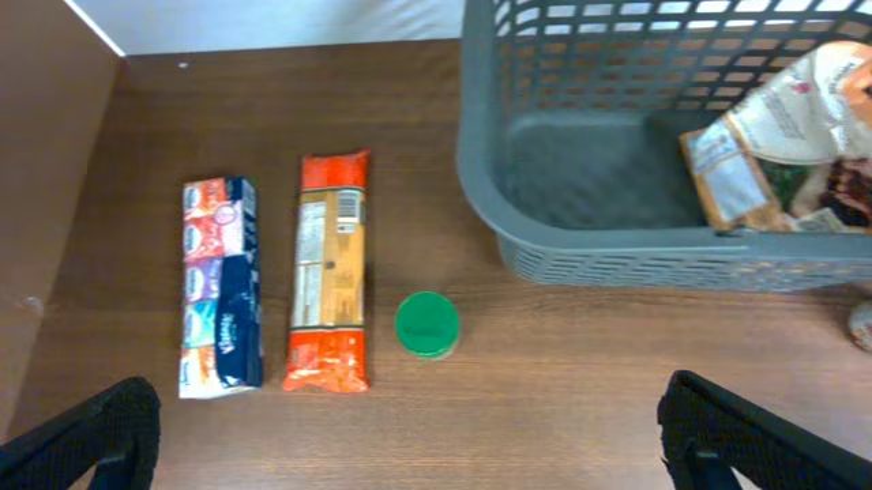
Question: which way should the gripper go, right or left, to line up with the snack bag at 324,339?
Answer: left

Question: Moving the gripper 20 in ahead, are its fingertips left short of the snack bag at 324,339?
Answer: nope

